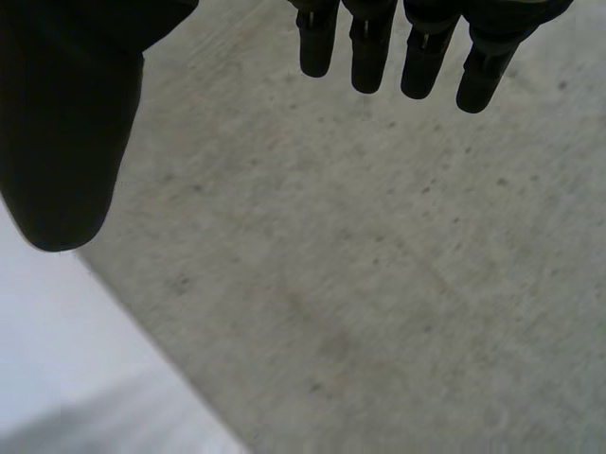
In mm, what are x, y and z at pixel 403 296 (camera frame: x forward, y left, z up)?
(448, -125, -87)

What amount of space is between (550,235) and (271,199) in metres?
0.347

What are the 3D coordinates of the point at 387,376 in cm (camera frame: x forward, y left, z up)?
(43.5, -10.3, -17.9)

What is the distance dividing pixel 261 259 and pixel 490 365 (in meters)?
0.298

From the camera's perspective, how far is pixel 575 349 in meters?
0.431

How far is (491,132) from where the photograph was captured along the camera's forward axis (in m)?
0.476

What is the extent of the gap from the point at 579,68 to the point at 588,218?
0.200m

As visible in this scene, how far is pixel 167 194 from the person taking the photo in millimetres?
481

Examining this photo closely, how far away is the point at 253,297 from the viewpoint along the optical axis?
455mm

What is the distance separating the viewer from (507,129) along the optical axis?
1.560ft

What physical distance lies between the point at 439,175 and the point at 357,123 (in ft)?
0.407

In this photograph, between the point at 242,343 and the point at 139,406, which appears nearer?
the point at 139,406

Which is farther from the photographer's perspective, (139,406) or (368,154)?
(368,154)

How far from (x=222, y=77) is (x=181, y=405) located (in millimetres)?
411

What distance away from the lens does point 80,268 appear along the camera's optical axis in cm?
44.5

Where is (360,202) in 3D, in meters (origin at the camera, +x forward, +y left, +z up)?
(0.469, -0.076, 0.026)

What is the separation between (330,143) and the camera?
482 millimetres

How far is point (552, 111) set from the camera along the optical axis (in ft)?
1.564

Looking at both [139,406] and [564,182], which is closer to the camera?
[139,406]

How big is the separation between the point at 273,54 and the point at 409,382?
45.3 centimetres

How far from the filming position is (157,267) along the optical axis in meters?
0.467
